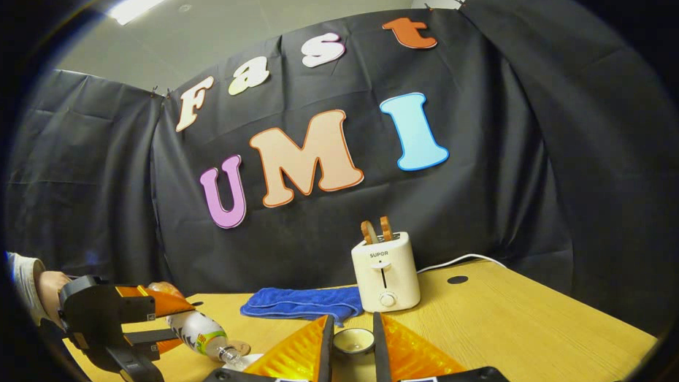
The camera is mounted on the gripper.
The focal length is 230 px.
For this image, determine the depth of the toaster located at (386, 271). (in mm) It's 450 millimetres away.
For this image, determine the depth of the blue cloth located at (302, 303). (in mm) It's 522 millimetres away.
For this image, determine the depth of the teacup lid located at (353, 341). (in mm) It's 121 millimetres away.
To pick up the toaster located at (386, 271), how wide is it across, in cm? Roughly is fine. I'd put it at 12 centimetres.
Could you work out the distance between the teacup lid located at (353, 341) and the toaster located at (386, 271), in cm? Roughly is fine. I get 34 centimetres.
